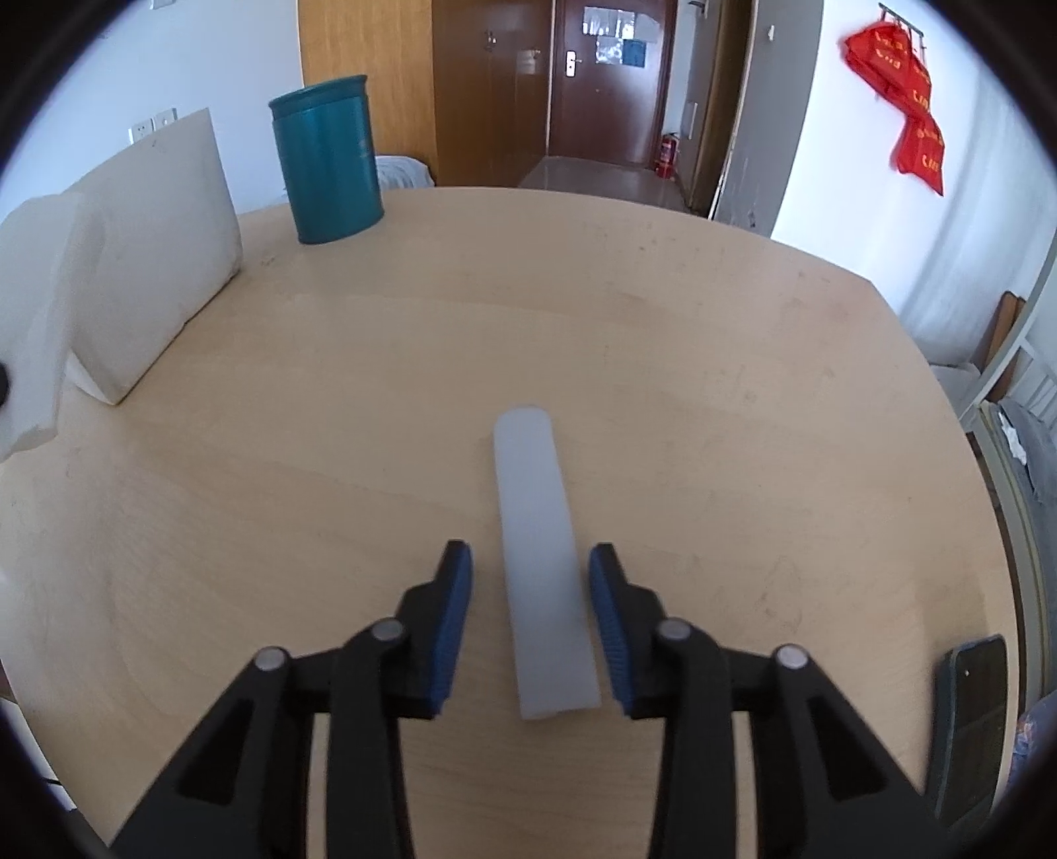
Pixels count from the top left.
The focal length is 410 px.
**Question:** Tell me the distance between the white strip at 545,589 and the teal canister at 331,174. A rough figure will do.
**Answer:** ~337 millimeters.

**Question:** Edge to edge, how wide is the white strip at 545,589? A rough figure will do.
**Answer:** ~23 millimeters.

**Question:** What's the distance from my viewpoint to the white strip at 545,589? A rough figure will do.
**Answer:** ~122 millimeters.

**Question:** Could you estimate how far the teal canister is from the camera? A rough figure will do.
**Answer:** ~244 millimeters.

